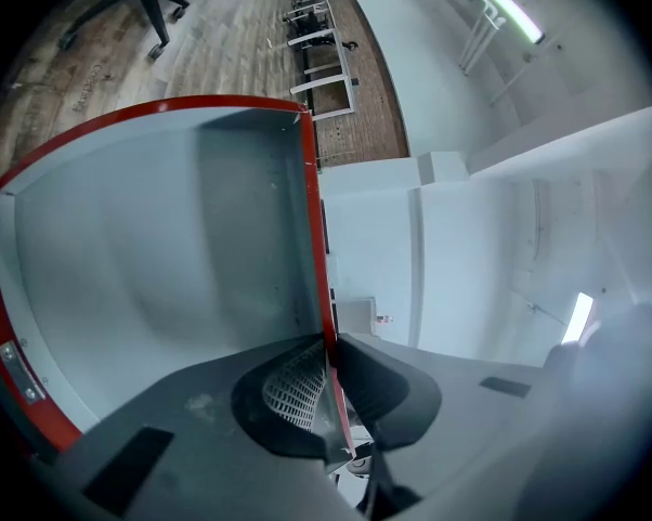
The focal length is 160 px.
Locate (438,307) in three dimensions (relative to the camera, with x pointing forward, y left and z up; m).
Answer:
(2.185, -1.709, -0.726)

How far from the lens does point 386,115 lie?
1.852 metres

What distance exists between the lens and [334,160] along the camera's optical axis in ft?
7.226

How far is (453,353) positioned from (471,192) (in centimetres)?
266.2

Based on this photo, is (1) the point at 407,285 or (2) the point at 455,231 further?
(1) the point at 407,285

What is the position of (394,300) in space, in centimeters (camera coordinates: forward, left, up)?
(243.2, -107.5, -63.4)

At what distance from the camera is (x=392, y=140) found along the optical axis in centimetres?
194.1

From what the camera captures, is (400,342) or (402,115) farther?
(400,342)

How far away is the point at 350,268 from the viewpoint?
2.483m

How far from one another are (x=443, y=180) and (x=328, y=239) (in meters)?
1.774

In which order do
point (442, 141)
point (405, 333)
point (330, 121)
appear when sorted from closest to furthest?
point (442, 141), point (330, 121), point (405, 333)

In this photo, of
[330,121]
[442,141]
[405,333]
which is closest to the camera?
[442,141]

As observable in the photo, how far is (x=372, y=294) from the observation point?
249.5cm

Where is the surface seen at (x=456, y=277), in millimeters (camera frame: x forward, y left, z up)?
(2034, -1913, -269)

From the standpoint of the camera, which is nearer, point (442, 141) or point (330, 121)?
point (442, 141)

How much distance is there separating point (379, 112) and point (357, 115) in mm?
332

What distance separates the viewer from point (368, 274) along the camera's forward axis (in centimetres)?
244.3

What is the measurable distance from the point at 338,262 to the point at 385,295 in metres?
0.889

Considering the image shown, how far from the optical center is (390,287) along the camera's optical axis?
2409mm

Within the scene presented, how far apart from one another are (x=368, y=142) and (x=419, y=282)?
2.219 meters

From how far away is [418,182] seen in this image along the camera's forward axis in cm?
187.5

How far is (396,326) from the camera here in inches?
98.71
